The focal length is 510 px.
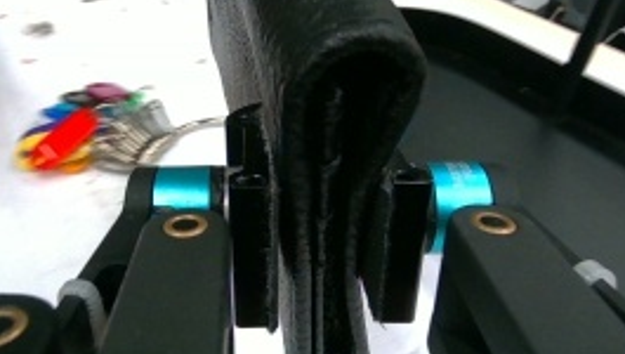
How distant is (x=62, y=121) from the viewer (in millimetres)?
293

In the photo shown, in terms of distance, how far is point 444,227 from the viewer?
0.09 m

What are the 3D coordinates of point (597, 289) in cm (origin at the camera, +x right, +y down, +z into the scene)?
(3.9, 1.5, 7.4)

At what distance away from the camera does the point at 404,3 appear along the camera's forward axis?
48.4 centimetres

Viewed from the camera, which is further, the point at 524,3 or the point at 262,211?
the point at 524,3

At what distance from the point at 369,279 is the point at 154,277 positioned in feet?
0.15

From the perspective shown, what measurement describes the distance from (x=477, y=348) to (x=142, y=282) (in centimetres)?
5.1

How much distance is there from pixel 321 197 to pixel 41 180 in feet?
0.84

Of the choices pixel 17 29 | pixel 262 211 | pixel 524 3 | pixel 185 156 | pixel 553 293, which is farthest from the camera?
pixel 524 3

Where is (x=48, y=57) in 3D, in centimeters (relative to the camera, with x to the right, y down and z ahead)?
(-20.9, -9.4, 38.6)

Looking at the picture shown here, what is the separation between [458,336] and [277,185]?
0.124 feet

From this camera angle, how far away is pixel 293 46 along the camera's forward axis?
73mm

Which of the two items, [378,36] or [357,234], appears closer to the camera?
[378,36]

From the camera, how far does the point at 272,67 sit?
0.08 metres

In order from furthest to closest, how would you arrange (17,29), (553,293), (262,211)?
(17,29) → (262,211) → (553,293)

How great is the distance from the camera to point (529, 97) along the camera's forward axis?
0.36 meters

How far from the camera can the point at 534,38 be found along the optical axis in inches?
17.93

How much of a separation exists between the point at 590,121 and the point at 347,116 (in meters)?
0.30

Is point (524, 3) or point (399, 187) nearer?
point (399, 187)

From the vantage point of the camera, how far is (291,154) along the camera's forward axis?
0.08 metres

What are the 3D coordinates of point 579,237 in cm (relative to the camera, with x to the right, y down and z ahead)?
(13.4, 3.1, 27.2)

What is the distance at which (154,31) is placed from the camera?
0.42 meters

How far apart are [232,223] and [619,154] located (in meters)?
0.30
